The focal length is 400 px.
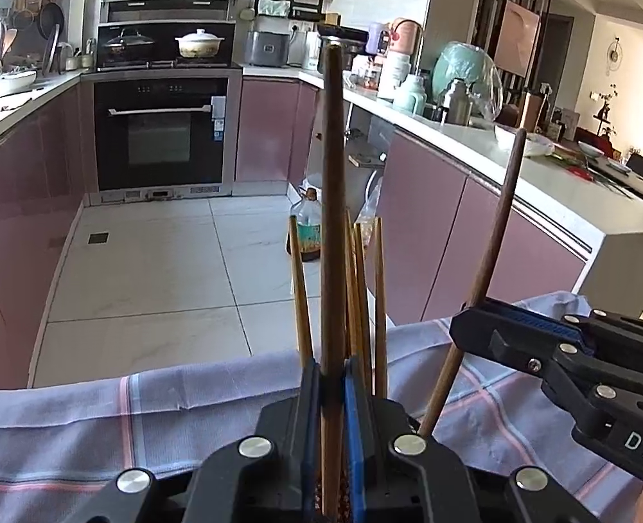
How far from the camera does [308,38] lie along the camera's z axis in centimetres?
217.8

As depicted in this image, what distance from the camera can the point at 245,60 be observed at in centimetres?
210.8

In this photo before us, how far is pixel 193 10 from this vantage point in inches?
81.02

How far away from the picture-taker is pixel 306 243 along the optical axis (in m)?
1.84

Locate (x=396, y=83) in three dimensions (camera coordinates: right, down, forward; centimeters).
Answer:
(32.6, -78.2, 159.1)

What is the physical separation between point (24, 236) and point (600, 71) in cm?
539.8

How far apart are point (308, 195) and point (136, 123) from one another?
1084 mm

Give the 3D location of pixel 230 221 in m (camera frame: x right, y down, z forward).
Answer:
(-0.496, -0.221, 2.127)

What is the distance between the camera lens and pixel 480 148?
0.98 metres

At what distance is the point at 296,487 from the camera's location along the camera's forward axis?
0.237 ft

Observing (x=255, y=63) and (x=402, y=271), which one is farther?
(x=255, y=63)

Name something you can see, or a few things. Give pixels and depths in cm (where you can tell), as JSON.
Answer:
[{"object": "dark brown chopstick", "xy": [332, 211]}, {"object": "oven", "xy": [161, 135], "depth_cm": 203.0}, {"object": "purple-grey checked cloth", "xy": [37, 450], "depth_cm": 23.2}]

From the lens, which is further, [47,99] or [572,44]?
[572,44]

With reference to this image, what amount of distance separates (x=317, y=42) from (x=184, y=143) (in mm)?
948

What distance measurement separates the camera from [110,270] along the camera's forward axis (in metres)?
1.61

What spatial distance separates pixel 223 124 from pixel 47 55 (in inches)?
46.23

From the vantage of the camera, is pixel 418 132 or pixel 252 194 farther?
pixel 252 194

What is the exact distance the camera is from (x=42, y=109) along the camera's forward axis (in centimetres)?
116.6
